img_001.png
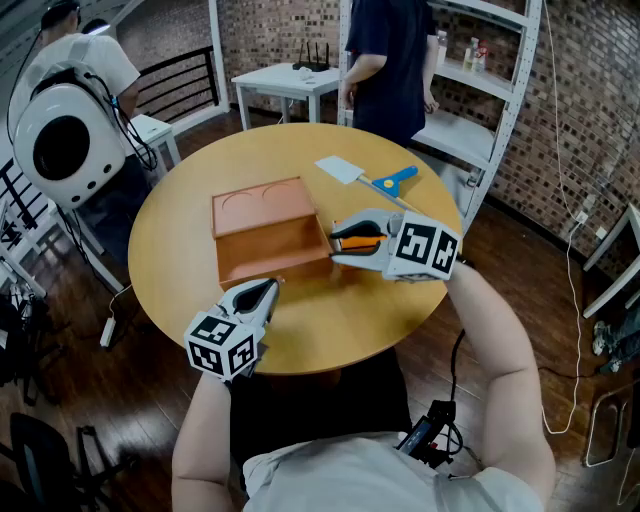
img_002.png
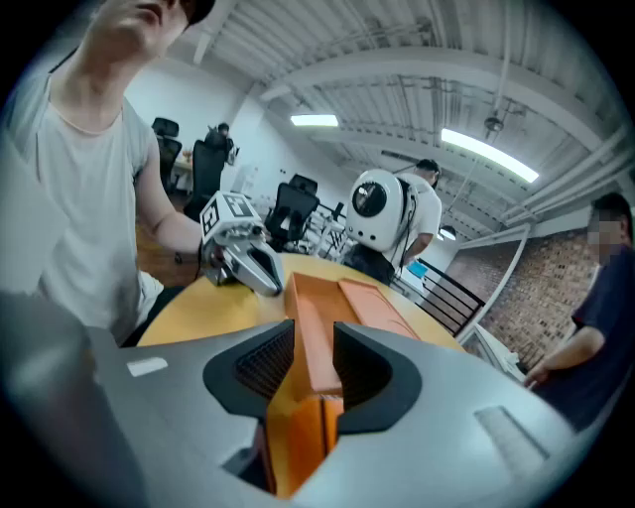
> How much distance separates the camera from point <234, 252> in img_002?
18.4 cm
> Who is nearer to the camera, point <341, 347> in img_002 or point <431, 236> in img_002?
Point <341, 347> in img_002
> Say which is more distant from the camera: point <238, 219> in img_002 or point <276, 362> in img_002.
Point <238, 219> in img_002
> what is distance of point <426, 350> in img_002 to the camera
5.4 cm
